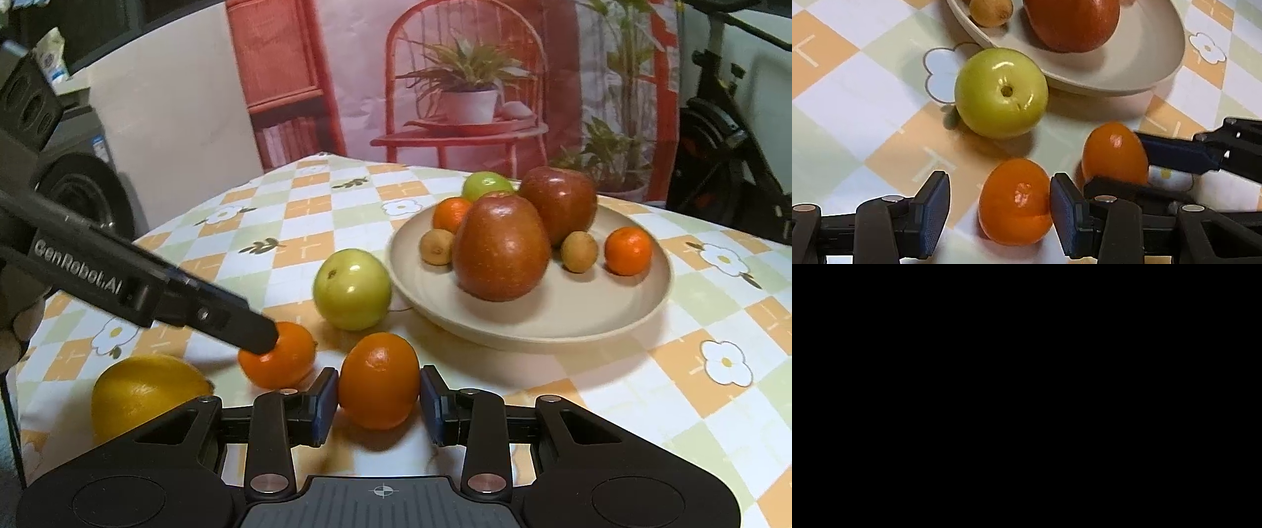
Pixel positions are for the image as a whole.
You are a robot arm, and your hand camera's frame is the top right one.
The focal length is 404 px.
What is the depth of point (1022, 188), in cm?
16.5
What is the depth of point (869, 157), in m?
0.193
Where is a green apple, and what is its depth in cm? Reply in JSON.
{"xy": [1002, 92], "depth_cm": 19.5}
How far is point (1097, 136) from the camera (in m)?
0.200
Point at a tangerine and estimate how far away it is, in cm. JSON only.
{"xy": [1016, 201], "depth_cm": 16.3}
